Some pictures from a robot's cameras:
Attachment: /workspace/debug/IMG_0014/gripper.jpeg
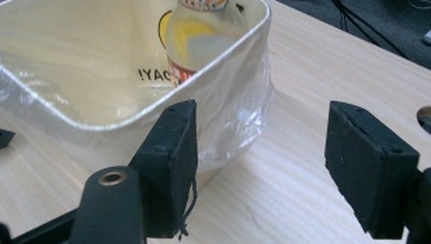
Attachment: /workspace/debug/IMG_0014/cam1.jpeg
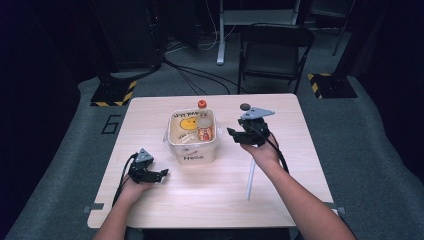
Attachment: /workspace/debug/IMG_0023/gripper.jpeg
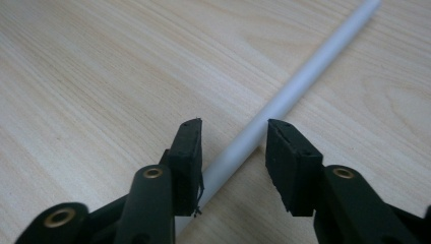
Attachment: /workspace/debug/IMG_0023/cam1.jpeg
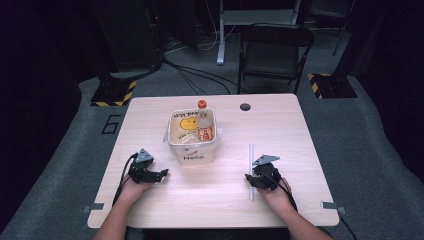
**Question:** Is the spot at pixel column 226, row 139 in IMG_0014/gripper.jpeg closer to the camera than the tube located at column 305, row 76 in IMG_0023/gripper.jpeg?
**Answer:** no

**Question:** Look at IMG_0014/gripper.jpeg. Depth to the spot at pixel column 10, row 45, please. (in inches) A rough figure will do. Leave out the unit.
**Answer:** 9

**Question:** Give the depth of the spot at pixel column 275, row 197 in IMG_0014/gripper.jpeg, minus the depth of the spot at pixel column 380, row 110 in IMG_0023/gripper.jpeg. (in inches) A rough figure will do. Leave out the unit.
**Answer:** 6

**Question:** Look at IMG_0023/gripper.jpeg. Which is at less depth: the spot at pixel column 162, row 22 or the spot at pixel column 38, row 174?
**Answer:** spot at pixel column 38, row 174

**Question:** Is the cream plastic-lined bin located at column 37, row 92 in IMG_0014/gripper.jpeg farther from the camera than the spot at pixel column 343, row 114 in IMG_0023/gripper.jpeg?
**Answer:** yes

